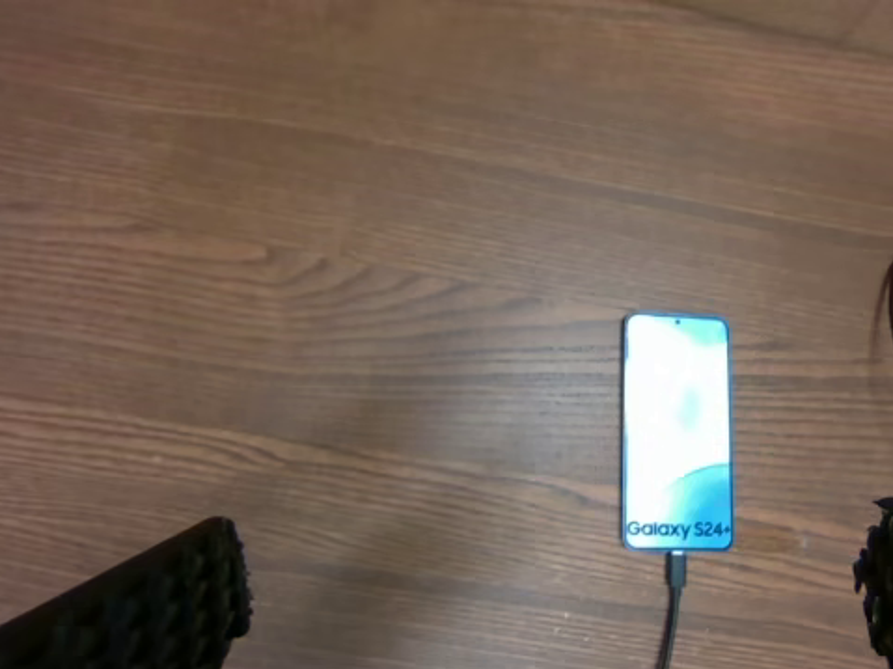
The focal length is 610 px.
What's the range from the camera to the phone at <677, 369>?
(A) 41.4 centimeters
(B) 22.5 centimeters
A
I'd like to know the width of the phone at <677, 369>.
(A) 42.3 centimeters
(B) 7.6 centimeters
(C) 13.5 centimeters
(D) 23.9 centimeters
B
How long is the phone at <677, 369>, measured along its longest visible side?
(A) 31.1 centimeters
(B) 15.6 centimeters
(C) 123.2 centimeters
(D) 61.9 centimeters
B
